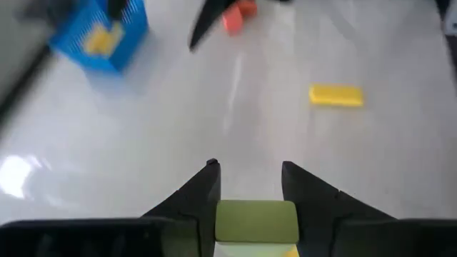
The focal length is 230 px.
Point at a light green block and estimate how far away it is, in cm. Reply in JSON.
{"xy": [258, 219], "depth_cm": 8.4}
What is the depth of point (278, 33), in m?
0.434
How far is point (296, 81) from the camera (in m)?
0.386
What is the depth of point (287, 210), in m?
0.086
